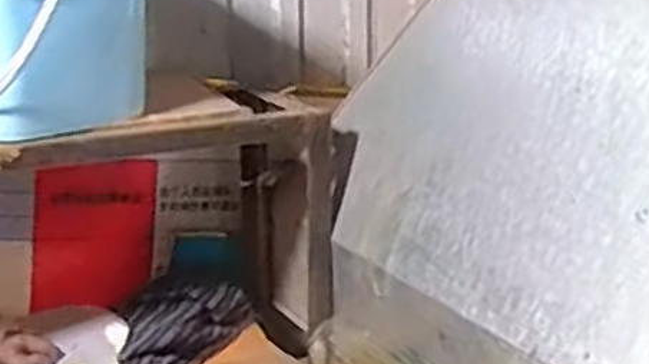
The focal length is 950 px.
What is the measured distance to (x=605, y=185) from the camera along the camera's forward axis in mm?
720

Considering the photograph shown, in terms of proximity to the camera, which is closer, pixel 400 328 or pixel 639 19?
pixel 639 19

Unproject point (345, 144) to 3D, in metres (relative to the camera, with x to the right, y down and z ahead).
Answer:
(0.024, -0.042, 1.058)

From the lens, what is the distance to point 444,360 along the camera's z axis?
86.6cm

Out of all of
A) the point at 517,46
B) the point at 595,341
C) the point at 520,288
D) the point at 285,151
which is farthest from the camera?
the point at 285,151

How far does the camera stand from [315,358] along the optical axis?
105.2 centimetres

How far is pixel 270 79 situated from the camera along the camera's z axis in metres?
1.262

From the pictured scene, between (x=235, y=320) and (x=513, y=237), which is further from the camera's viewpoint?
(x=235, y=320)

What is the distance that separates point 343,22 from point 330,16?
0.019 m

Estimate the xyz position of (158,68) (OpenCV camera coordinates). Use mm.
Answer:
(-209, -143, 1184)

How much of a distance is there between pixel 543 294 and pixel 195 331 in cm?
49.9

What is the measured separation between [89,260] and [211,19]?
33.9cm

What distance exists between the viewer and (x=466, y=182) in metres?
0.881

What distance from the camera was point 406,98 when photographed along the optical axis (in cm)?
100.1

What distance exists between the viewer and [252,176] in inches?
47.32

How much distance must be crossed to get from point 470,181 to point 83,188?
49.1 cm

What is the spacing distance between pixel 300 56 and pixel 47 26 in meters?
0.471

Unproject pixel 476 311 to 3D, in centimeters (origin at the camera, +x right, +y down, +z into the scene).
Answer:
(12.9, 11.0, 80.9)

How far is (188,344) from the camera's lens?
1.112 m

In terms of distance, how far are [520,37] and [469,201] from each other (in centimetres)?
15.6

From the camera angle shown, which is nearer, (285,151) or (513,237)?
(513,237)

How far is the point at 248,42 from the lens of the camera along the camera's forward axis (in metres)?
1.218

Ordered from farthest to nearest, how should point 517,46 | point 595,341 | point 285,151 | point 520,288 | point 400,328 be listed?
point 285,151, point 400,328, point 517,46, point 520,288, point 595,341
